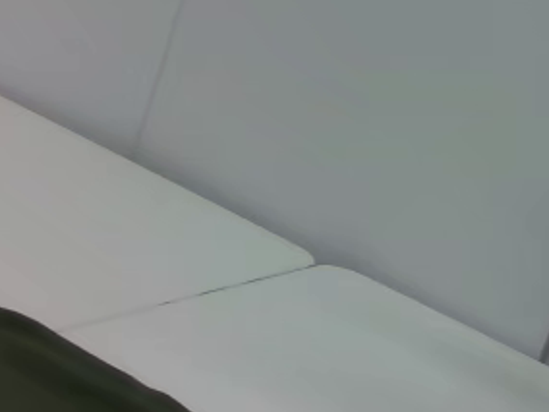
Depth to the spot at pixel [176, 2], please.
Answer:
951 mm
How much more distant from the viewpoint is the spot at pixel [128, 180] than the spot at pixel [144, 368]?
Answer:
308 mm
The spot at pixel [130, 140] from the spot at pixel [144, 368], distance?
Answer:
403 mm
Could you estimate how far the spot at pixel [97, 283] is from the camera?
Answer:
687 mm
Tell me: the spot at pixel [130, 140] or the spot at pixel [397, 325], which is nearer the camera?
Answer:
the spot at pixel [397, 325]
